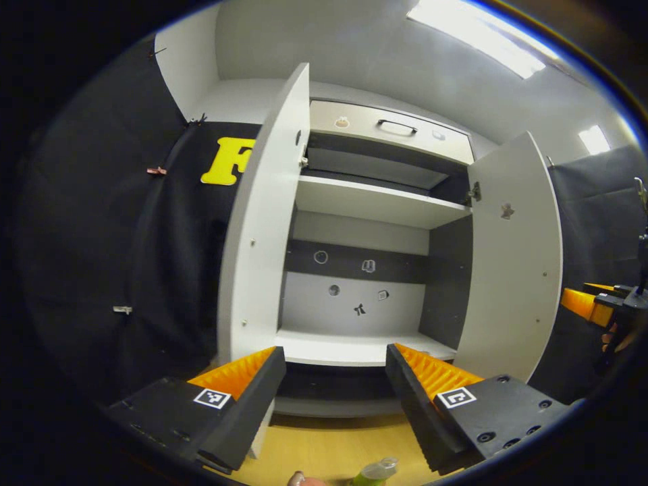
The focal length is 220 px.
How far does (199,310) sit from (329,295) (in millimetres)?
617

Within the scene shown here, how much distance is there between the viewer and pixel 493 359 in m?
0.289

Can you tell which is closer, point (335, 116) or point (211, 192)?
point (335, 116)

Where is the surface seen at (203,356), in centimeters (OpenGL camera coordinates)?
(-59.3, -61.5, -78.8)

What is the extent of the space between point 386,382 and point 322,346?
13.49 inches

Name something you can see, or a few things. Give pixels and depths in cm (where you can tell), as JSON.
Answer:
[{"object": "pale wooden counter", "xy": [322, 452]}, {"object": "tall white-and-grey cabinet", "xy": [370, 270], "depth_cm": 71.8}]

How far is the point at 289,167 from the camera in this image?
372 millimetres

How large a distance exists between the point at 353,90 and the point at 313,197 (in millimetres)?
1459

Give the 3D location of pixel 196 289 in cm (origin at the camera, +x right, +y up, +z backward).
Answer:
(-58.1, -23.2, -83.4)

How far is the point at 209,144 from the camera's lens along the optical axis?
0.935 metres

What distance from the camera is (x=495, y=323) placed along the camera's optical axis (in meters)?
0.330

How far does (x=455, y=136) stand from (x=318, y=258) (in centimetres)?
65.8

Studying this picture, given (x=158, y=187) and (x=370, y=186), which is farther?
(x=158, y=187)

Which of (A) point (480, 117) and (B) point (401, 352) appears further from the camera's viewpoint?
(A) point (480, 117)

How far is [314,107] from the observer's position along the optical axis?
53.9cm

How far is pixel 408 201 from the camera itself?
52.5 centimetres

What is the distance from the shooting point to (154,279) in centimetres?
75.4

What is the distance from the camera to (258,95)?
3.751 feet
